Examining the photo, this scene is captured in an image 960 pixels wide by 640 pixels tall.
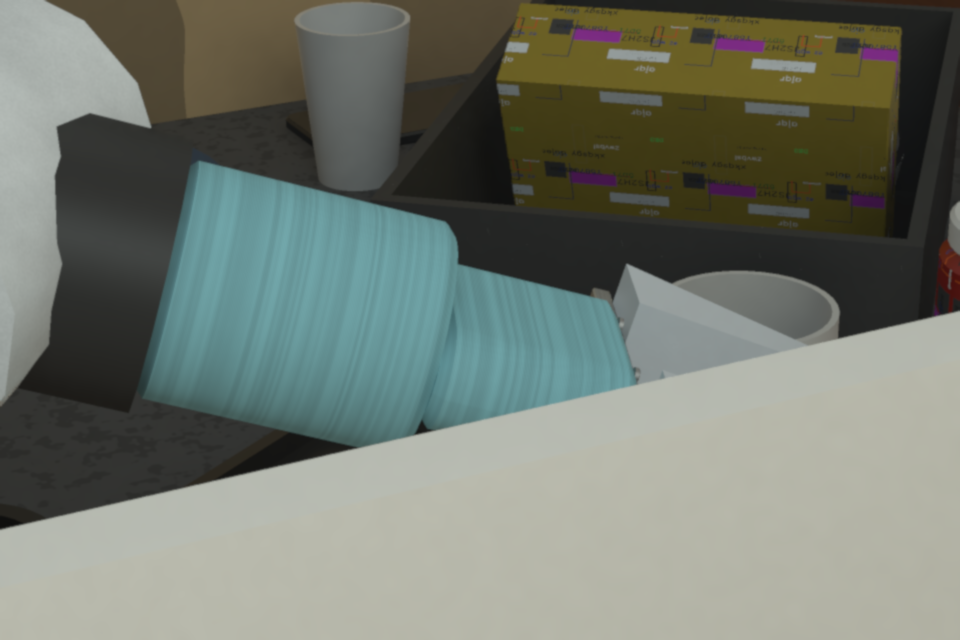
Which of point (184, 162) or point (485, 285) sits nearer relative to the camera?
point (184, 162)

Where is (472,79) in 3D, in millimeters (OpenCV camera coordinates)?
(-4, -132, 1209)

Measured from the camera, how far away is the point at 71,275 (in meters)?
0.584

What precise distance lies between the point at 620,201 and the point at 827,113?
0.136 meters

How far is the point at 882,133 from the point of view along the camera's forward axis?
3.629ft

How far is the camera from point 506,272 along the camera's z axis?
3.428ft

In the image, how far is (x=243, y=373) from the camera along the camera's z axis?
605mm

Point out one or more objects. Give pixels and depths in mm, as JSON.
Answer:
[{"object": "box", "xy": [703, 117], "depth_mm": 1125}]

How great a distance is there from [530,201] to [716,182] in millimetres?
107

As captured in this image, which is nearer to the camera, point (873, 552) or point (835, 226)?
point (873, 552)

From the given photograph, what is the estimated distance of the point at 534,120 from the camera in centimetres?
115.5

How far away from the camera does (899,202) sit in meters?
1.353

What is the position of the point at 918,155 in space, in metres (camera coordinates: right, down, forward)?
(0.271, -0.102, 1.359)

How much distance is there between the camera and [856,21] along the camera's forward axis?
1334mm

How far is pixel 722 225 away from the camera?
3.325 feet

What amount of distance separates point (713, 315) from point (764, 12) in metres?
0.695

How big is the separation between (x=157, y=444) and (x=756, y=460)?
0.663 metres

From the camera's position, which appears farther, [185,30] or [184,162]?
[185,30]
